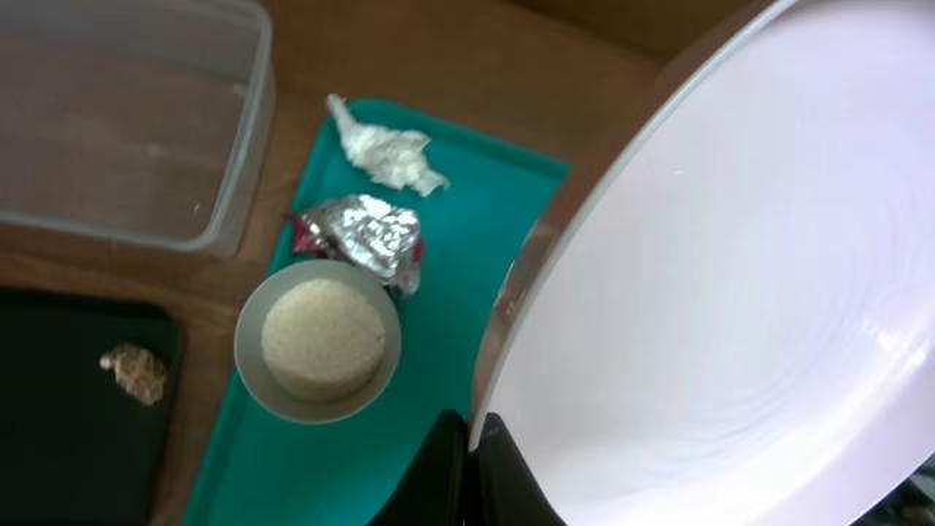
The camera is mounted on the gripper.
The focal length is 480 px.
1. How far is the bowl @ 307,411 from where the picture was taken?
14.2 inches
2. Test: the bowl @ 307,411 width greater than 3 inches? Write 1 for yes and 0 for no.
1
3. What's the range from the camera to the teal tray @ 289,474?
14.7 inches
